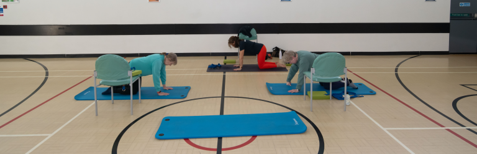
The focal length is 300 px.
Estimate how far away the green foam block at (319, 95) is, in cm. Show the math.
Edges: (308, 95), (329, 95)
Physical span: about 30.8 cm
Span in pixels = 329 - 308 = 21 px
Distance from the camera = focal length * physical span / span in pixels = 300 * 30.8 / 21 = 440.0 cm
